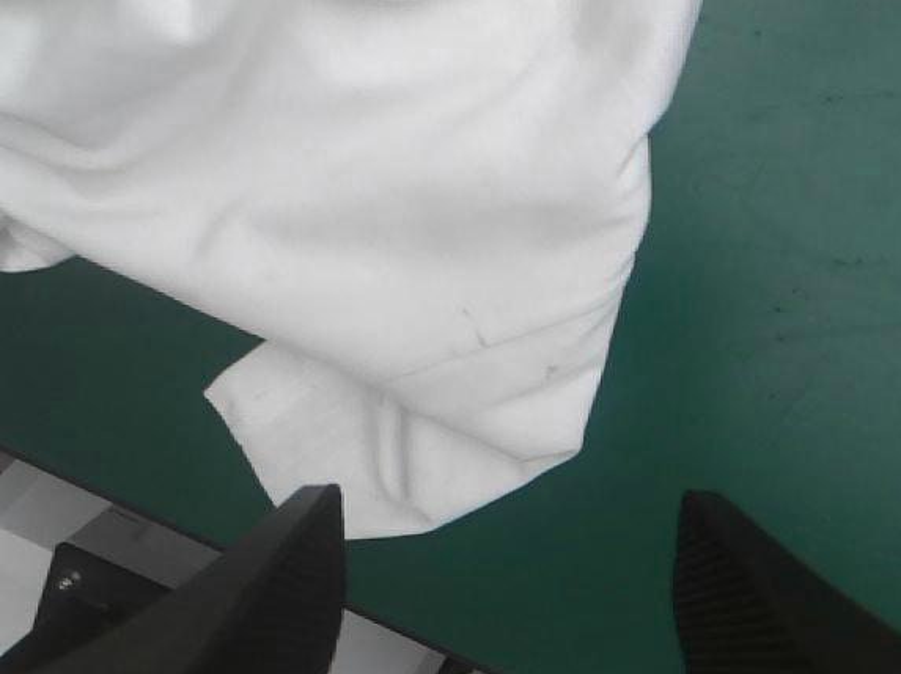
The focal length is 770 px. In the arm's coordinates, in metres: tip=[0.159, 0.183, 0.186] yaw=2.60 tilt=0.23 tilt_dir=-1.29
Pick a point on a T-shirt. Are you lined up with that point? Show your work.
T-shirt: at (393, 201)
Where the gripper would land: (563, 385)
Error right in the picture: about -0.045 m
Error up in the picture: about 0.049 m
Picture right, in the arm's axes = (cos(yaw), sin(yaw)) = (cos(2.60), sin(2.60)) = (-0.857, 0.516)
Picture up, in the arm's axes = (-sin(yaw), cos(yaw)) = (-0.516, -0.857)
Move = error right * picture right + error up * picture up = -0.045 * (-0.857, 0.516) + 0.049 * (-0.516, -0.857) = (0.013, -0.065) m
Target = tip + move = (0.159, 0.183) + (0.013, -0.065) = (0.172, 0.118) m
Length of the move = sqrt(0.013^2 + (-0.065)^2) = 0.066 m
Lined up (within 0.02 m)? 0.066 >= 0.02, so no
